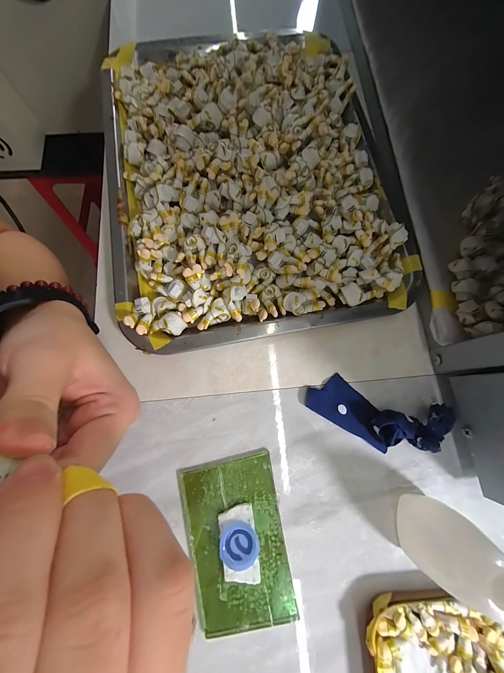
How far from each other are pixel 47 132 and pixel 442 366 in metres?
0.727

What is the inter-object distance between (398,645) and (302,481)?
0.349ft

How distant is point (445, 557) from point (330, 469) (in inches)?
2.94

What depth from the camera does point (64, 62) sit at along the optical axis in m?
0.378

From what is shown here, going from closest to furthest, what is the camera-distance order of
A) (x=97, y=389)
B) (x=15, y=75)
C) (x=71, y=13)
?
(x=97, y=389), (x=71, y=13), (x=15, y=75)

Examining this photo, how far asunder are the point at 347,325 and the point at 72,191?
122.6cm

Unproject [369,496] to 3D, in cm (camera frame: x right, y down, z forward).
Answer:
(9.0, 12.3, 18.5)

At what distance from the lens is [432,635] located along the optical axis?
0.158 m

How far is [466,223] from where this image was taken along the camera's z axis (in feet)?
0.706

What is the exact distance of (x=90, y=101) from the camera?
42.6cm

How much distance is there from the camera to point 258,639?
0.162 m

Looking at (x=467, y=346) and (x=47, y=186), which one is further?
(x=47, y=186)

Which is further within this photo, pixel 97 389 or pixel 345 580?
pixel 345 580

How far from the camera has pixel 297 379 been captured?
205mm

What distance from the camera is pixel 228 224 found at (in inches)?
7.63

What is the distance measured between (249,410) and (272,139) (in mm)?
245

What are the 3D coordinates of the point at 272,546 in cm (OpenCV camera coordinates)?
(1.5, 15.1, 17.3)

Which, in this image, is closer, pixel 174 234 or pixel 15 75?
pixel 174 234

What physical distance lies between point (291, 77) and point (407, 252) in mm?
228

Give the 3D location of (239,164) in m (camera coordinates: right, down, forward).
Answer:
(-0.011, -0.152, 0.214)

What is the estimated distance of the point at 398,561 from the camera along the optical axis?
174 mm

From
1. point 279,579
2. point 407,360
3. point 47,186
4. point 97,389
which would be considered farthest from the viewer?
point 47,186

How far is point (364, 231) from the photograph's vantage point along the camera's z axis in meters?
0.217
